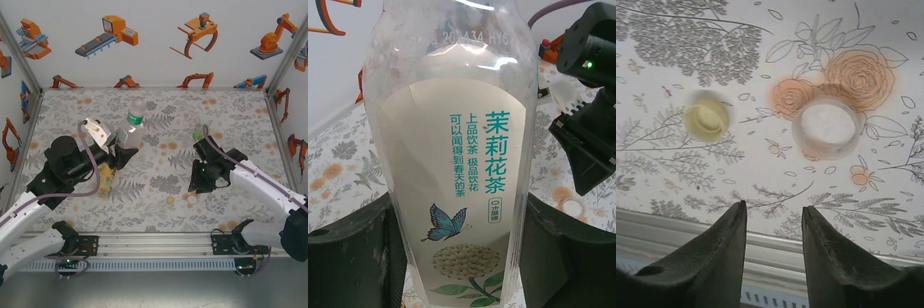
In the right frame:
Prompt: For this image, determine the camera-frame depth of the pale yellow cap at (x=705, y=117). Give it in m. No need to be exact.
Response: around 0.24 metres

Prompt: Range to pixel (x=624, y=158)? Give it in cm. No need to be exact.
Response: around 30 centimetres

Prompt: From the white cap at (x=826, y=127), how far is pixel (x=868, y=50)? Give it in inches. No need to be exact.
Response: around 2 inches

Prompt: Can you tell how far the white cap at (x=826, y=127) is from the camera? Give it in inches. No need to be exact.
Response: around 8 inches

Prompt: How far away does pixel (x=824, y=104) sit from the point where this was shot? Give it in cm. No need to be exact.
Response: around 19 centimetres

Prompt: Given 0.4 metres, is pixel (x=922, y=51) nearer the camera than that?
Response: yes

